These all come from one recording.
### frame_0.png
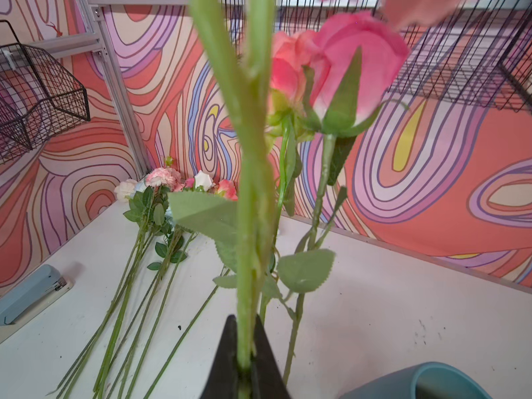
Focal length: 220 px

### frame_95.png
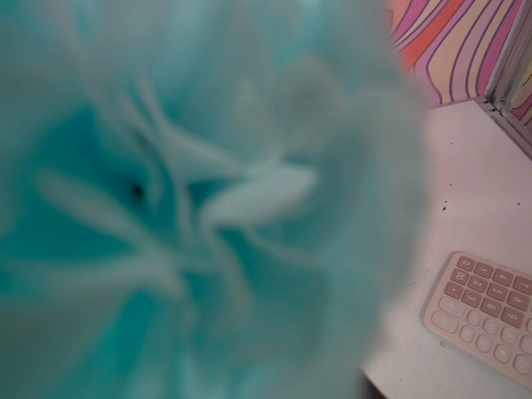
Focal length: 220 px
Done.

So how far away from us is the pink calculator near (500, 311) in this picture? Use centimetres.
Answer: 29.5
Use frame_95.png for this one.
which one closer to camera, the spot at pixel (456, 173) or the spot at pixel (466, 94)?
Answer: spot at pixel (456, 173)
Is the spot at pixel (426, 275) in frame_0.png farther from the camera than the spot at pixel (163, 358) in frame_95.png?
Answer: Yes
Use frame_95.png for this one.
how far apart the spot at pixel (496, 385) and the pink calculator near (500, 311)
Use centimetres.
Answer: 7.2
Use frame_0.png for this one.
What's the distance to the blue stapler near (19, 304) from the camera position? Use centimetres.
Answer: 36.9
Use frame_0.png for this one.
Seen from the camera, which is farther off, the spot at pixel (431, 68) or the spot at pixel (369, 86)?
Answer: spot at pixel (431, 68)
